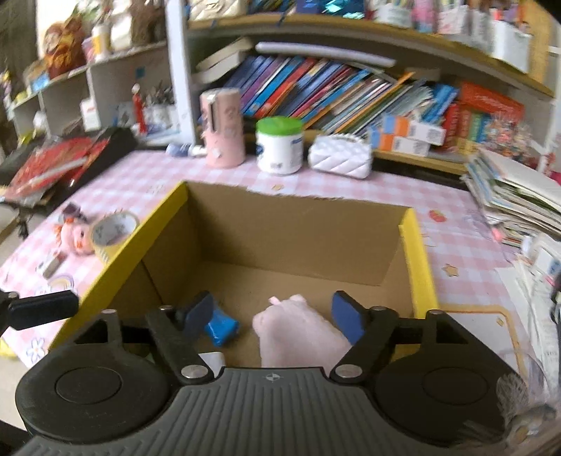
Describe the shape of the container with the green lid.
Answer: A short cylinder
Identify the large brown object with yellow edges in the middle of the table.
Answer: It is an open cardboard box.
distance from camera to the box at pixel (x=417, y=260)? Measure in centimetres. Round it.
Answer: 18
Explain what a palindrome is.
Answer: A palindrome is a word or phrase that reads the same forwards and backwards.
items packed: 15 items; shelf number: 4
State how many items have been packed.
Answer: 15 items
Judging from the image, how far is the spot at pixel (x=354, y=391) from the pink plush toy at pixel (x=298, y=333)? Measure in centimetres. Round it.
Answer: 14
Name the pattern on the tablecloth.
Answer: A pink and white check
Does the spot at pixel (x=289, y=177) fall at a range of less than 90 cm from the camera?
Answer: yes
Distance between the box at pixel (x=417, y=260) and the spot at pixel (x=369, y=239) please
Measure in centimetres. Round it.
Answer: 7
